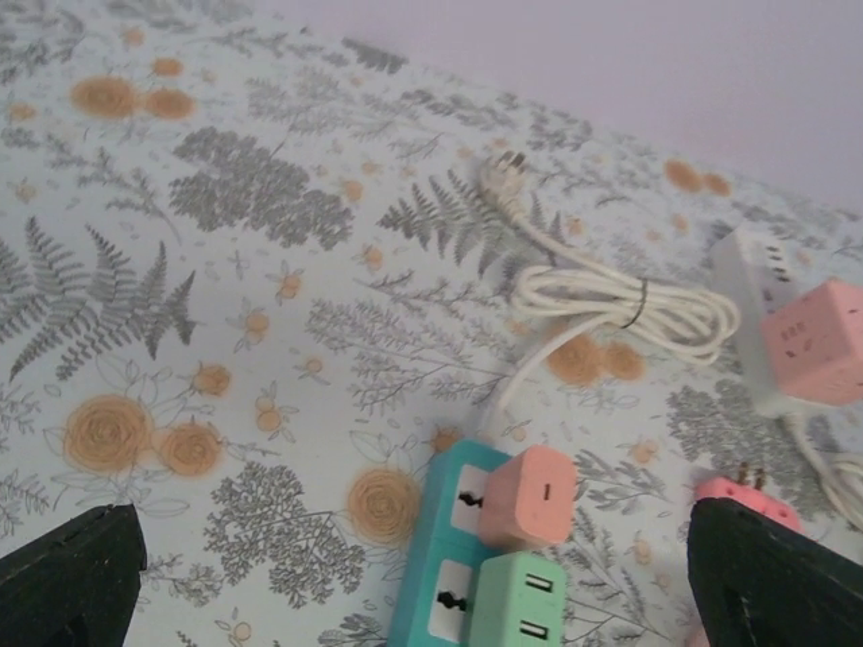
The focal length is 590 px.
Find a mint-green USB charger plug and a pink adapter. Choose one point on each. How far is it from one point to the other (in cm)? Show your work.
Mint-green USB charger plug: at (522, 580), depth ≈ 23.9 cm
Pink adapter: at (844, 353), depth ≈ 35.7 cm
Gap in the image plane ≈ 24.1 cm
Depth gap = 35.7 - 23.9 = 11.8 cm
Distance = √(gap in the image plane² + depth gap²) = √(24.1² + 11.8²) = 26.8 cm
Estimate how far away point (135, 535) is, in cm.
9.5
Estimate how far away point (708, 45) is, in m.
0.476
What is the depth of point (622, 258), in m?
0.470
